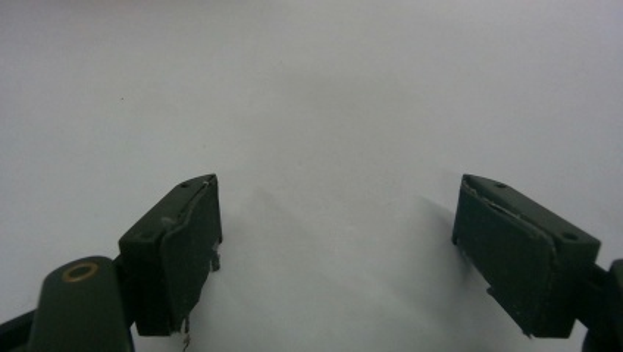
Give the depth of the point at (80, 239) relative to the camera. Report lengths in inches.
4.7in from the camera.
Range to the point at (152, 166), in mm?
Looks like 139mm.
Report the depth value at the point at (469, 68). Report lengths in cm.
Its depth is about 16.8cm.
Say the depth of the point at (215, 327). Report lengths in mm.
Approximately 107mm.
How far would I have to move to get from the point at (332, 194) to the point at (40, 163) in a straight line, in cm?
12.5cm or so.
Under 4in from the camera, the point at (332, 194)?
No.
